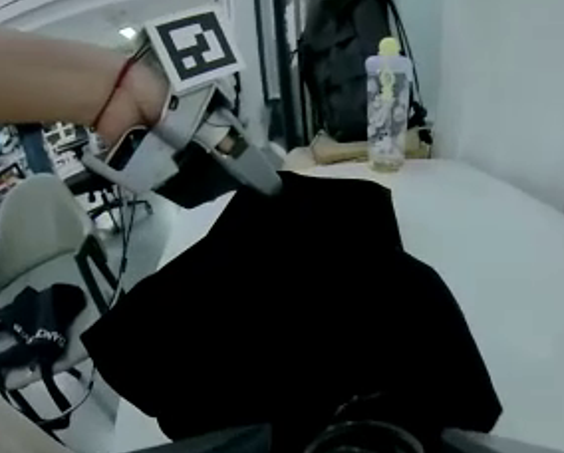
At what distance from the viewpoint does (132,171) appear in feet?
0.810

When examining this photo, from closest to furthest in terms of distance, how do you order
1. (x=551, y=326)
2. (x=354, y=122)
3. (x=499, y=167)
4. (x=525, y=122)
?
1. (x=551, y=326)
2. (x=525, y=122)
3. (x=499, y=167)
4. (x=354, y=122)

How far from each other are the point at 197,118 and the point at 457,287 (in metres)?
0.275

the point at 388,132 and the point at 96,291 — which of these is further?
the point at 96,291

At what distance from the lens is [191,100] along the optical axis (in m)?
0.239

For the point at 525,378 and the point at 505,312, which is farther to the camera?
the point at 505,312

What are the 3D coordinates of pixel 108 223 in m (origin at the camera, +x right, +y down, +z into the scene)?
(-1.394, -0.060, 2.374)

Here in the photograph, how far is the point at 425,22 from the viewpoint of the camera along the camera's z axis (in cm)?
69.0

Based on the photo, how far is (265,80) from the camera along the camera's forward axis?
363.1 cm

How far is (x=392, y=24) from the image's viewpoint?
672 millimetres

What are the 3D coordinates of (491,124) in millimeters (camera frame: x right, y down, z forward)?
(427, -239, 537)

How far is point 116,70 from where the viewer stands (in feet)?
0.753

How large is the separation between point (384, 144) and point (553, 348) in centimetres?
45.8

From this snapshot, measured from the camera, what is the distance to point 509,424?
12.6 centimetres

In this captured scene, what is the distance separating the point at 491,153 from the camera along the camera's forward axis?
55.1cm

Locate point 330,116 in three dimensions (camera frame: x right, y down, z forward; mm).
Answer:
(109, -270, 721)

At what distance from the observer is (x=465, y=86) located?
57.9cm

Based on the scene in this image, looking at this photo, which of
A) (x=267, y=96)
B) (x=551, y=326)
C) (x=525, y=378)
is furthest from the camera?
(x=267, y=96)

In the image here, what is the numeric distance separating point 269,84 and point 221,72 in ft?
11.999

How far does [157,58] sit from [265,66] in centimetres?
374.4

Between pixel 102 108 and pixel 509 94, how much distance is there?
2.140 feet

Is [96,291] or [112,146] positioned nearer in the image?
[112,146]

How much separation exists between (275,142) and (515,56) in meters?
3.367
